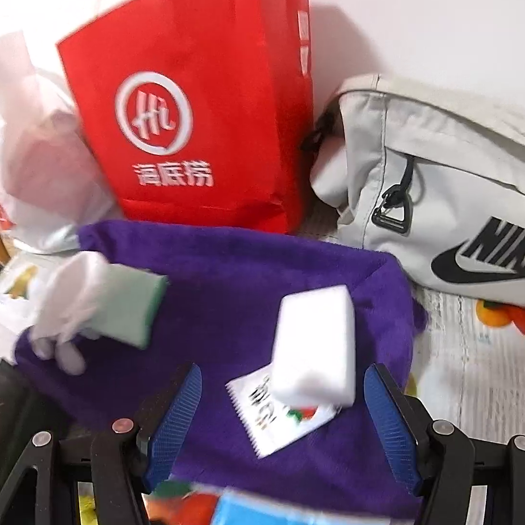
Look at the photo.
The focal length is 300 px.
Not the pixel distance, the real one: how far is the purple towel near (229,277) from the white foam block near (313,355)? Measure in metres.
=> 0.137
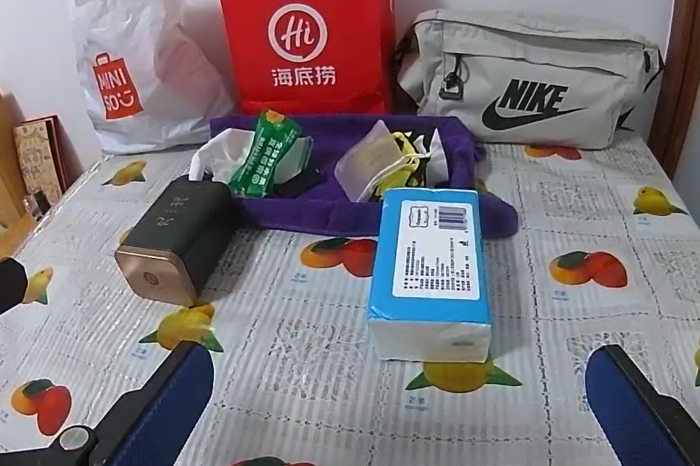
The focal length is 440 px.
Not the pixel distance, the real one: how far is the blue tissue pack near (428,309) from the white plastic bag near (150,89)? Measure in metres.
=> 0.494
